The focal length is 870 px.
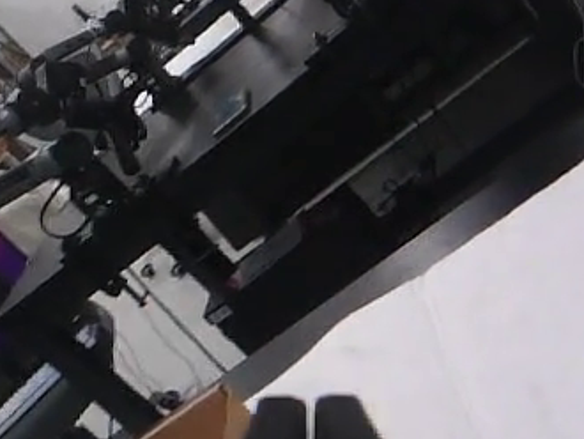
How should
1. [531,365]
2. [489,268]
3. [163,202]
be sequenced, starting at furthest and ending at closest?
[163,202], [489,268], [531,365]

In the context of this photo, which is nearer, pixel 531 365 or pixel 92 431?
pixel 531 365

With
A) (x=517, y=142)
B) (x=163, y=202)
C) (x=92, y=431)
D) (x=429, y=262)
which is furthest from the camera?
(x=92, y=431)

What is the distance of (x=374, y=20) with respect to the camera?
1.277m

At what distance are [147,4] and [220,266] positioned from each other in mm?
738

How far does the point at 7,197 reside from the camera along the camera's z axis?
131.0cm

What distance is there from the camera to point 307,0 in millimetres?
1718

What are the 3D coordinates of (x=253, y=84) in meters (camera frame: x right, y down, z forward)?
(-0.064, -0.229, 1.460)

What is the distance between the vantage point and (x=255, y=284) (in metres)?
1.792

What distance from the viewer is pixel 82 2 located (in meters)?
5.141

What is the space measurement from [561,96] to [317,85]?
905mm

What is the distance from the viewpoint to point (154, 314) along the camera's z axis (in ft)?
8.633

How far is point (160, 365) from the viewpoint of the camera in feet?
8.104

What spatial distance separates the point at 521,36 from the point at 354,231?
816 millimetres

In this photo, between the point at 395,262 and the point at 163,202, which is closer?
the point at 395,262

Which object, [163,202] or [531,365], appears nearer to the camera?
[531,365]

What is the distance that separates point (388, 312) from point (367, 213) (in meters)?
1.297

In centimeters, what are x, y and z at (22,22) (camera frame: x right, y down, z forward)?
(-157.8, -115.5, 511.6)

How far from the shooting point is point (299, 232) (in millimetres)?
1827

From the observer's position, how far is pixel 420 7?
1285mm

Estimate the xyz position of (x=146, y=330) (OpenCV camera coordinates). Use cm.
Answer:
(-43.9, 33.2, 261.1)

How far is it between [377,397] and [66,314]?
3.503 feet

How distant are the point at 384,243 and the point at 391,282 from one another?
124.6 cm
